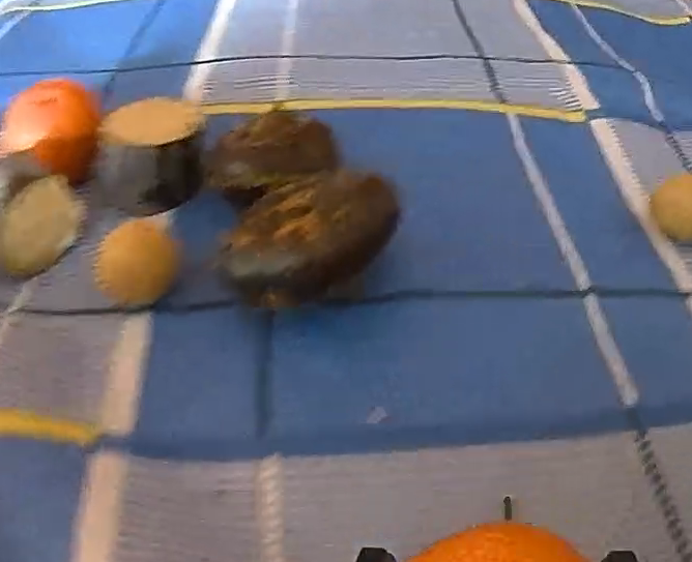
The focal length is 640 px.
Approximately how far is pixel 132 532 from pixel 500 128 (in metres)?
0.20

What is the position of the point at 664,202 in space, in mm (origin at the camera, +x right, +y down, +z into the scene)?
(109, -31, 203)

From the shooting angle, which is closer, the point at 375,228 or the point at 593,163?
the point at 375,228

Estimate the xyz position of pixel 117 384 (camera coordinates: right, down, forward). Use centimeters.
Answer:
(-5.9, 2.4, 15.5)

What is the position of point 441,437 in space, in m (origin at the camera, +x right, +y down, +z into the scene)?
(0.022, 0.037, 0.146)

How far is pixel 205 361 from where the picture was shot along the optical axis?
162mm

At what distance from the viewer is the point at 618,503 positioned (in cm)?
13.2

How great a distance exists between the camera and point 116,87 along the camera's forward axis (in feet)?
0.88

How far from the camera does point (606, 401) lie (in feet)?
0.51

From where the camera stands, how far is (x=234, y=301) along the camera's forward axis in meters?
0.18

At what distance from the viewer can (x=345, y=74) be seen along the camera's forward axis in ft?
0.91

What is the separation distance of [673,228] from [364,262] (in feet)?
0.39

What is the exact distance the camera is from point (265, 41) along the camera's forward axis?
0.30 metres

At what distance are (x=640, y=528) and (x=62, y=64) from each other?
315 millimetres

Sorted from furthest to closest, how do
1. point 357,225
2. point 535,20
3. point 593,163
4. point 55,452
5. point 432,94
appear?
point 535,20 → point 432,94 → point 593,163 → point 357,225 → point 55,452

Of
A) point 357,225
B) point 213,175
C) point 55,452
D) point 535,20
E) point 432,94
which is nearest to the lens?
point 55,452

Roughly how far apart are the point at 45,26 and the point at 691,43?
0.39 meters

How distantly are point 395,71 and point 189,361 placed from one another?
0.17 metres

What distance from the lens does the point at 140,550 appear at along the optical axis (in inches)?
4.64

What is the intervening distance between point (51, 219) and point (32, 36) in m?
0.20

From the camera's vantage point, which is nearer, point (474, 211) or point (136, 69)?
point (474, 211)

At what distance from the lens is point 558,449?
143 mm
